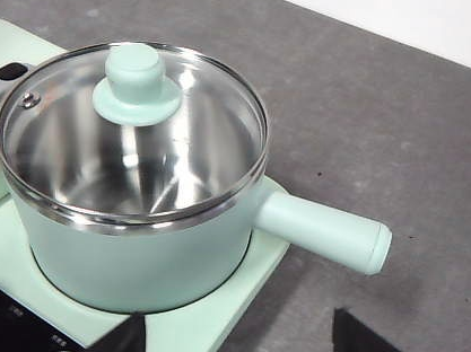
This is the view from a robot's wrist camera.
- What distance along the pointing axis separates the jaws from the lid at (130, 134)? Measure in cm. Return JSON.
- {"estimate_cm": 17.9}
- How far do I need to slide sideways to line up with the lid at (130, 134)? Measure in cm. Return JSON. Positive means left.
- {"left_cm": 6.1}
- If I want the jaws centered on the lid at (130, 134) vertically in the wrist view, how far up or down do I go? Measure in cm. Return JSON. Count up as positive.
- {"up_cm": 0.6}
